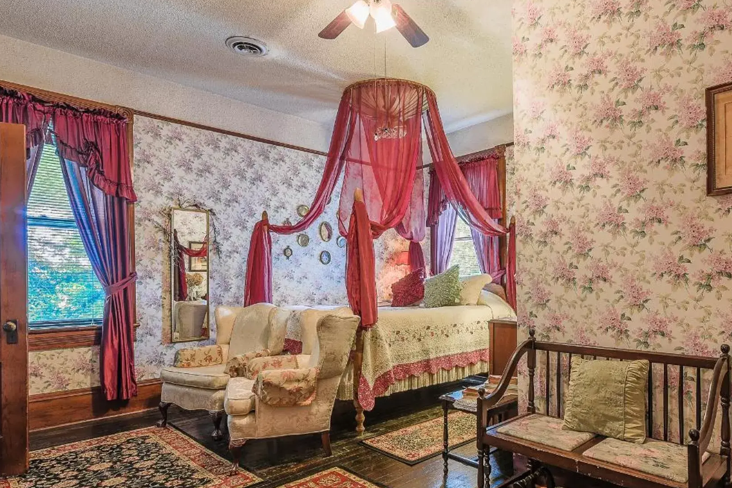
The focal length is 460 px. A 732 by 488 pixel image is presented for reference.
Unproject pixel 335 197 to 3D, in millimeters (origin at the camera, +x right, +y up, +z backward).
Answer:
(-341, 569, -6066)

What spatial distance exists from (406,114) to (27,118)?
3114 millimetres

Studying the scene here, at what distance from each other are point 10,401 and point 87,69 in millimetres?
3038

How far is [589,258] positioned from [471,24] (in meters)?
2.31

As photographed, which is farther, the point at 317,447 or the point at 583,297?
the point at 317,447

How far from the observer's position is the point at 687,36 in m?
2.10

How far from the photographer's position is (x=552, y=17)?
2702 millimetres

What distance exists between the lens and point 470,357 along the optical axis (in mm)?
4546

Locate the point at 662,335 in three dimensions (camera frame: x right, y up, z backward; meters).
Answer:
(1.46, -0.45, -2.08)

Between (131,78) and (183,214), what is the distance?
1.34 m

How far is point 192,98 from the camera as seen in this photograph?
17.4ft

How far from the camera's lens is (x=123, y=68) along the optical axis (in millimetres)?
4924

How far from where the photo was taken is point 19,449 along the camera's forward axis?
315cm

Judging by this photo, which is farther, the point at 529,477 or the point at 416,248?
the point at 416,248

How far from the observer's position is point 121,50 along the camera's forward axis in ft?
15.0

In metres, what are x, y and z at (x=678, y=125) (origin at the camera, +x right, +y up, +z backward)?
(1.50, 0.57, -2.10)

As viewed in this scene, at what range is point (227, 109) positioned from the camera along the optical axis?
5.53 meters

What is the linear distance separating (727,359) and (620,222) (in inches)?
32.3

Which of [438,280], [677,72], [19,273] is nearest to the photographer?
[677,72]

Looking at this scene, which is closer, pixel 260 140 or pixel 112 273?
pixel 112 273

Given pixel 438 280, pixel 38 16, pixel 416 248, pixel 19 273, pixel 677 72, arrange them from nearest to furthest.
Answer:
pixel 677 72
pixel 19 273
pixel 38 16
pixel 438 280
pixel 416 248

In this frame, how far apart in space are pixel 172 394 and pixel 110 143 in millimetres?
2368

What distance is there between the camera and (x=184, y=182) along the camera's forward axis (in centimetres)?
513
